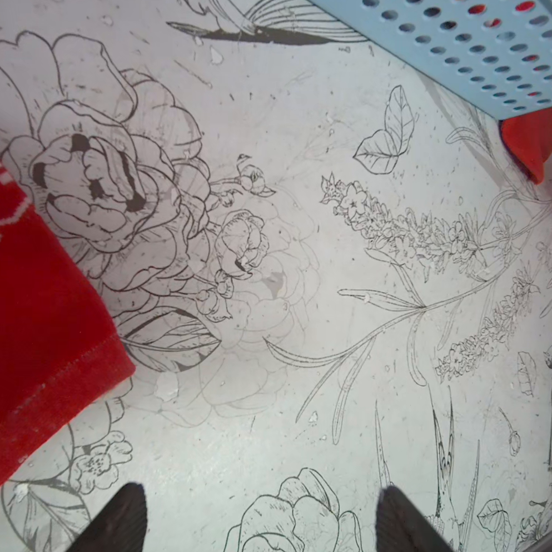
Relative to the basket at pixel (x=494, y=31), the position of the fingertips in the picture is lower.
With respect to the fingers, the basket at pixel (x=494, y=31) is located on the right.
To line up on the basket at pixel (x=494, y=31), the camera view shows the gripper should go up.
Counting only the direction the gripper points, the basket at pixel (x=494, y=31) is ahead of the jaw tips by 17.5 cm.
